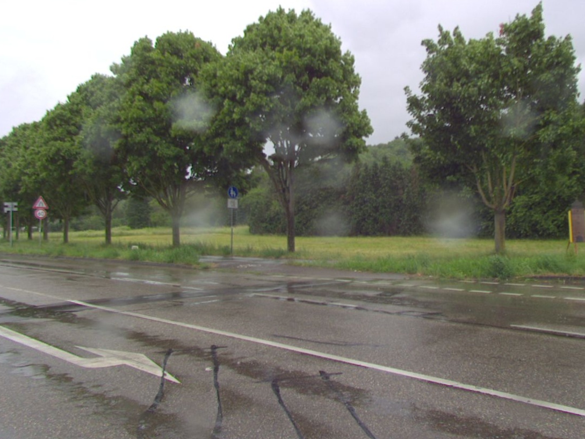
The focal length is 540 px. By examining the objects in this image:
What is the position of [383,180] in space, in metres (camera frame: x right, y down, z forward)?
(10.16, -4.25, 59.16)

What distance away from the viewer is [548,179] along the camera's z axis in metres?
20.1

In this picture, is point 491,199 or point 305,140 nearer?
point 491,199

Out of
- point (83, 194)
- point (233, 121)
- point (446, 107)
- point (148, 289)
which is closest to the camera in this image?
point (148, 289)

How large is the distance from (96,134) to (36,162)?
12.2 meters

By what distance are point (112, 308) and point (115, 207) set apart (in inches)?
1232

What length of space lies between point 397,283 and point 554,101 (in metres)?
9.54

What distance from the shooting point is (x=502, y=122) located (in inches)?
789

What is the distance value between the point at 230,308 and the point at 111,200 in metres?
16.5

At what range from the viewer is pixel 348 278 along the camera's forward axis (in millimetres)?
16636

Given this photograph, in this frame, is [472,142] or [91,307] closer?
[91,307]

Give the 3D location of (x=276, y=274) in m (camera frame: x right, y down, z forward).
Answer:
(-0.52, 1.80, 18.28)

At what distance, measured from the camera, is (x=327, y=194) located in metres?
65.8

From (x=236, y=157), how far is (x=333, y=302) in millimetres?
16081

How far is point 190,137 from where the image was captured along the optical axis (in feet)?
77.6

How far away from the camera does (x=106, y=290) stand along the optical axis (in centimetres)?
1350

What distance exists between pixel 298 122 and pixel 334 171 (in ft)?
18.3

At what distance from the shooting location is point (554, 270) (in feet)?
46.9

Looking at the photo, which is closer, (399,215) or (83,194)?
(83,194)

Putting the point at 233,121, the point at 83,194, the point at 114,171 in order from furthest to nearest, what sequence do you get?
the point at 83,194 > the point at 114,171 > the point at 233,121

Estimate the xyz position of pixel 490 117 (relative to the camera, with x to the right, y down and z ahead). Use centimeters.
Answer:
(706, -353, 1866)

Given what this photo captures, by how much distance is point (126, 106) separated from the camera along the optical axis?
2793 centimetres

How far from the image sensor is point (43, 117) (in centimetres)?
4490
